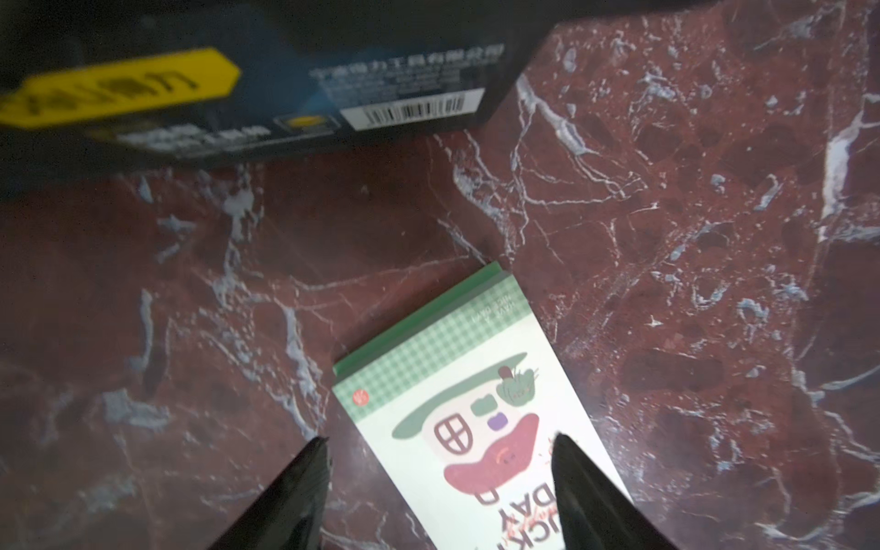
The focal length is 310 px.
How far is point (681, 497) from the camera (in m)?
0.164
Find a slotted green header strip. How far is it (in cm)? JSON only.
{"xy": [496, 308], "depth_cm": 13.1}
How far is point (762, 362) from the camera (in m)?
0.155
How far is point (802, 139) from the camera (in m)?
0.140
